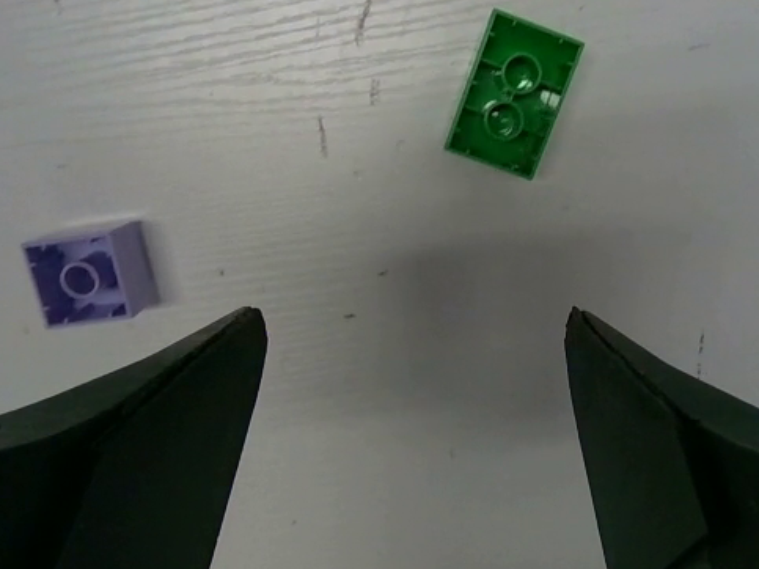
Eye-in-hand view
To tow the small dark green brick at pixel (525,62) over to the small lavender studded brick at pixel (91,274), which way should the robot drag it, right or left? Answer in JSON.
Answer:
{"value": "left"}
Scrolling through this picture from its upper end, which of the small lavender studded brick at pixel (91,274) or the small dark green brick at pixel (525,62) do you come across first? Answer in JSON.
Answer:
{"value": "the small dark green brick"}
From the viewpoint of someone looking back toward the camera, is the small dark green brick at pixel (525,62) right of the small lavender studded brick at pixel (91,274)? Answer in JSON.
Answer:
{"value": "no"}
